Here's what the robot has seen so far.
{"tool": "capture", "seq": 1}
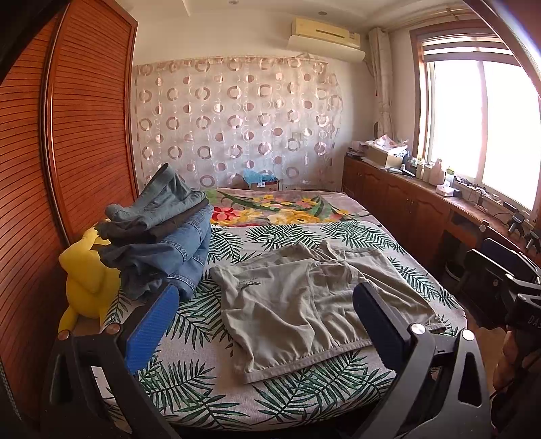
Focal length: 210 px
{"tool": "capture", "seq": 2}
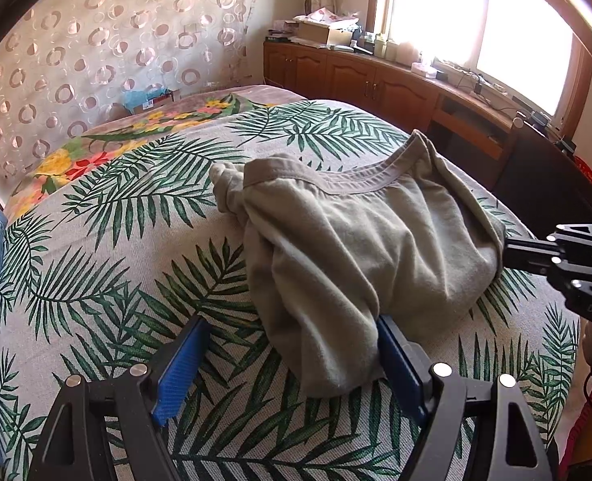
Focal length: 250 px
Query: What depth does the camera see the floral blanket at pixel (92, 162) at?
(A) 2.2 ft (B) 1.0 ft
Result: A
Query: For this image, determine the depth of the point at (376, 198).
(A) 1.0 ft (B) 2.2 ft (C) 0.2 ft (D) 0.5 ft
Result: D
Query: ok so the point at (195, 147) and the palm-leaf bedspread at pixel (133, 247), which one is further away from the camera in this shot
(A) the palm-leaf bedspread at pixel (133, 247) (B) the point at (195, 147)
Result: B
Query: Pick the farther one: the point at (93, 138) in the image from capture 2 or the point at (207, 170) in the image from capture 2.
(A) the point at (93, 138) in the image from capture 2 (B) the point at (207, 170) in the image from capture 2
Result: A
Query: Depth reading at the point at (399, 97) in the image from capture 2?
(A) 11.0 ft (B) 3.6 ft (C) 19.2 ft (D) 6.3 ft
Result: B
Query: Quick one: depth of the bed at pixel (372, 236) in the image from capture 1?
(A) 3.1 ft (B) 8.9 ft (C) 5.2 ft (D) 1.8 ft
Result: D
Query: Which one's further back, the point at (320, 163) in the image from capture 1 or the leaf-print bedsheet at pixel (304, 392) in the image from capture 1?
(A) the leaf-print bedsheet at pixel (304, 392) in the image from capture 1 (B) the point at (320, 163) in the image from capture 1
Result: B
